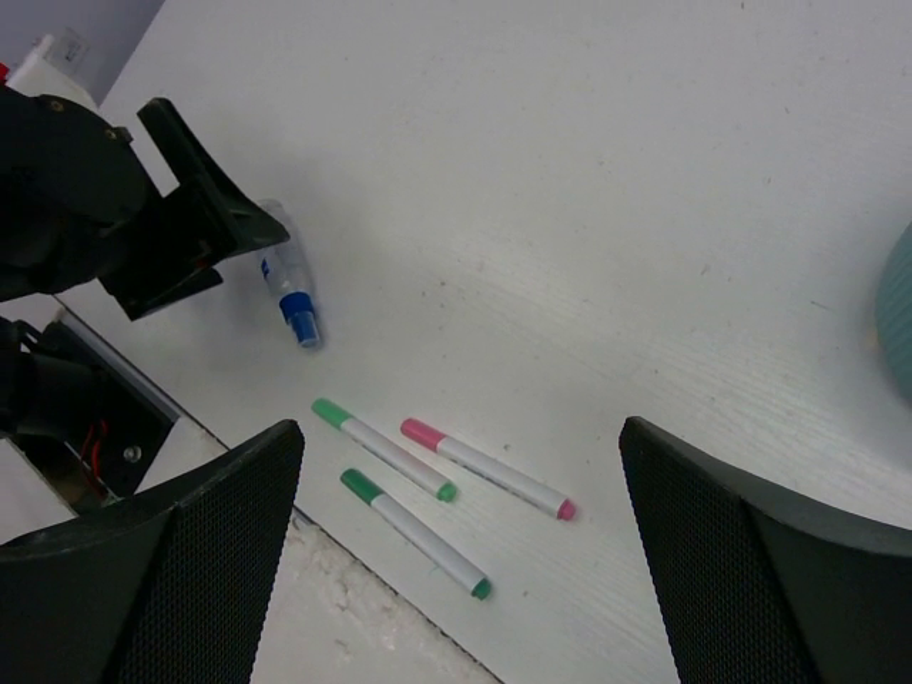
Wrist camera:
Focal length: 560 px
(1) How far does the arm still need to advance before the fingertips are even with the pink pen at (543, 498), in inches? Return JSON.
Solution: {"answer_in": 2.4}
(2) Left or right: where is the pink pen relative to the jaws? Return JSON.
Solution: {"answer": "right"}
